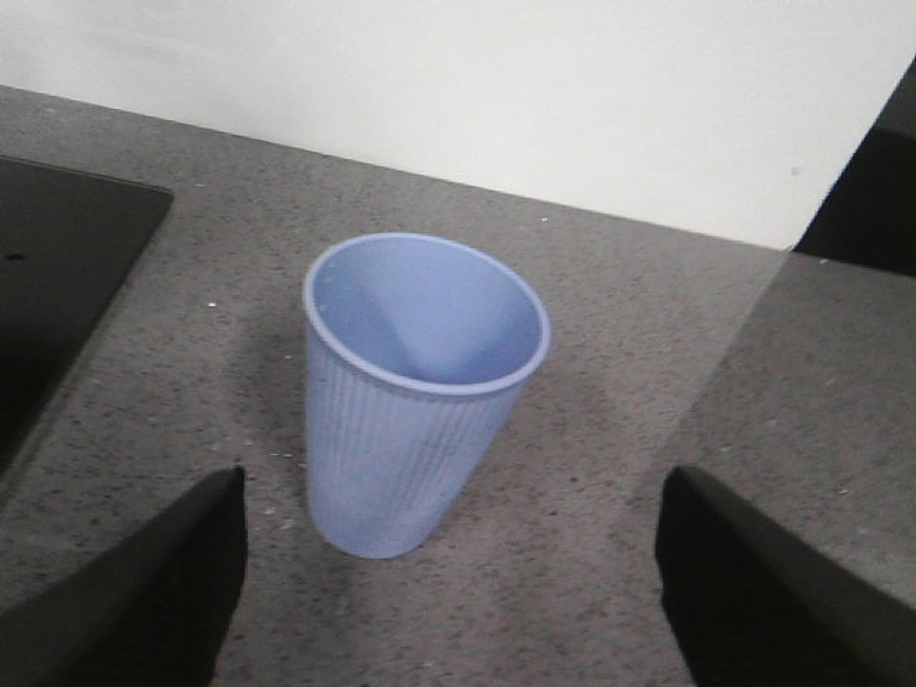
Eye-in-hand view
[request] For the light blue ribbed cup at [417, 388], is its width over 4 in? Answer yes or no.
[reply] no
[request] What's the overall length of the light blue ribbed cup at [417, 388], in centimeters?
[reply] around 11.4 cm
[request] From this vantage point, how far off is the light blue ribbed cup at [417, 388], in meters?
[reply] around 0.198 m
